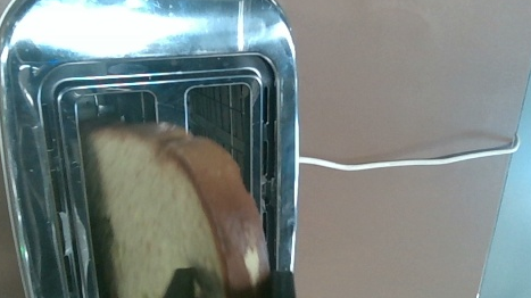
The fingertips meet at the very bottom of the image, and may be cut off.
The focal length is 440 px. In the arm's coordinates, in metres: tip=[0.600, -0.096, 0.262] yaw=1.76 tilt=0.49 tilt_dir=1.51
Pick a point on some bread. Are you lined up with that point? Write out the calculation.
Bread: at (169, 203)
Going straight down, the gripper lands at: (236, 297)
Error right in the image ≈ -0.018 m
Error up in the image ≈ 0.033 m
Image right, in the arm's axes = (cos(yaw), sin(yaw)) = (cos(1.76), sin(1.76)) = (-0.188, 0.982)
Image up, in the arm's axes = (-sin(yaw), cos(yaw)) = (-0.982, -0.188)
Move = error right × image right + error up × image up = -0.018 × (-0.188, 0.982) + 0.033 × (-0.982, -0.188) = (-0.029, -0.024) m
New position = tip + move = (0.600, -0.096) + (-0.029, -0.024) = (0.571, -0.120) m
Length of the move = √((-0.029)² + (-0.024)²) = 0.038 m
Lined up (within 0.02 m)? 0.038 ≥ 0.02, so no
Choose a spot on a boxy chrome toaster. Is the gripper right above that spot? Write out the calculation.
Boxy chrome toaster: at (124, 43)
Going straight down, the gripper lands at: (236, 297)
Error right in the image ≈ -0.019 m
Error up in the image ≈ 0.091 m
Image right, in the arm's axes = (cos(yaw), sin(yaw)) = (cos(1.76), sin(1.76)) = (-0.188, 0.982)
Image up, in the arm's axes = (-sin(yaw), cos(yaw)) = (-0.982, -0.188)
Move = error right × image right + error up × image up = -0.019 × (-0.188, 0.982) + 0.091 × (-0.982, -0.188) = (-0.086, -0.036) m
New position = tip + move = (0.600, -0.096) + (-0.086, -0.036) = (0.514, -0.132) m
Length of the move = √((-0.086)² + (-0.036)²) = 0.093 m
Lined up (within 0.02 m)? 0.093 ≥ 0.02, so no
